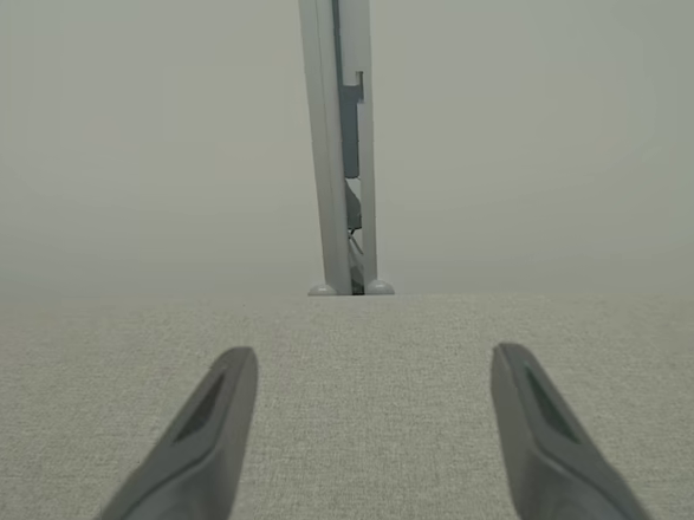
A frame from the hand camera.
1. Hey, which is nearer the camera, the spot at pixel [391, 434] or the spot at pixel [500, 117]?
The spot at pixel [391, 434].
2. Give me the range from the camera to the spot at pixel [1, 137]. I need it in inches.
28.2 in.
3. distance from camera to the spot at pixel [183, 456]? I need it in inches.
3.0 in.
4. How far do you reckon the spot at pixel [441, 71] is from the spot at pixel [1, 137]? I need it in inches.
20.7 in.
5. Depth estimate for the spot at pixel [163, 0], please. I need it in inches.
25.8 in.
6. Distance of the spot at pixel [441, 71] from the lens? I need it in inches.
26.5 in.
